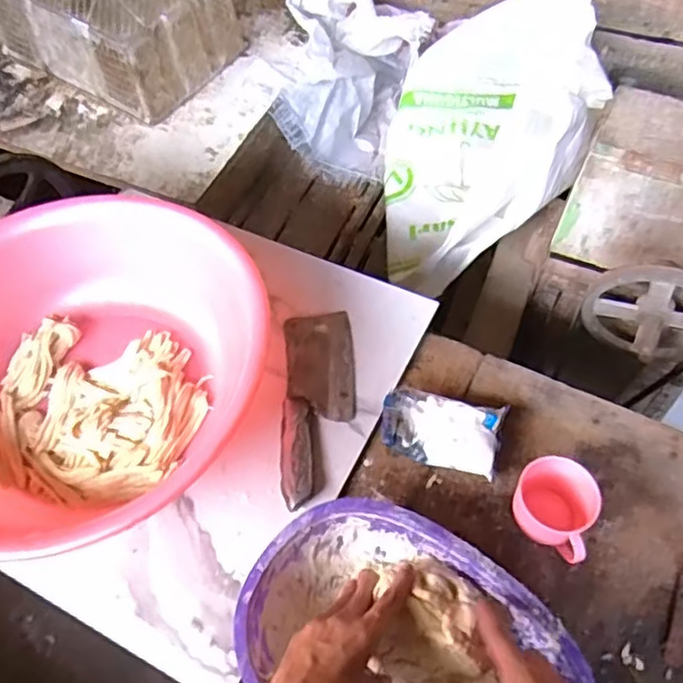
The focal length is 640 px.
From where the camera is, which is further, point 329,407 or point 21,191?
point 21,191

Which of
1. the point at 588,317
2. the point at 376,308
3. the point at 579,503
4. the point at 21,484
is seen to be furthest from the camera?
the point at 588,317

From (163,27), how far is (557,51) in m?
0.842

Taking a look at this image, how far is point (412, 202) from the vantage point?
123.4cm

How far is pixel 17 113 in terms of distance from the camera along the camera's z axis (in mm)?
1387

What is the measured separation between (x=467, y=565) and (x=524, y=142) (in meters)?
0.813

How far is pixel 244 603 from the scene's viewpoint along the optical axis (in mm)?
557

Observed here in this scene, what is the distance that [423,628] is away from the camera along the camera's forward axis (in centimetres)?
54.9

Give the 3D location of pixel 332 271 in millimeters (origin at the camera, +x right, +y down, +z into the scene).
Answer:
(-12, -92, 843)

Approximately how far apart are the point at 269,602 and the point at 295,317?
33.0 cm

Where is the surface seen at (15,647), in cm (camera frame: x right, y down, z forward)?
(-69.7, 65.4, 136.5)

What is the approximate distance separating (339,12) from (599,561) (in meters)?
1.317

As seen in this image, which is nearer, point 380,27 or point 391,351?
point 391,351

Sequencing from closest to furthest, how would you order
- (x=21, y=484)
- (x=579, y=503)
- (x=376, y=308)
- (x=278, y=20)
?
(x=579, y=503)
(x=21, y=484)
(x=376, y=308)
(x=278, y=20)

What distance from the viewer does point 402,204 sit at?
1.237 metres

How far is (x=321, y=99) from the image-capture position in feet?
4.664

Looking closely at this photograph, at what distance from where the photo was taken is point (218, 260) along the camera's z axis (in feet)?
2.477

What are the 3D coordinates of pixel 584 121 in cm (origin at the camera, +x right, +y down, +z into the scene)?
(38.9, -35.2, 102.4)

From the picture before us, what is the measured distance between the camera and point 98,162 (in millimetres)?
1293

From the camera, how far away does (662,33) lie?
1492 millimetres

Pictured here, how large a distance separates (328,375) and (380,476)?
0.429 ft

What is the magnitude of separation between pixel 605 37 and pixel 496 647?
151.2 centimetres

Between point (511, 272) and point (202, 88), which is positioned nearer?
point (511, 272)
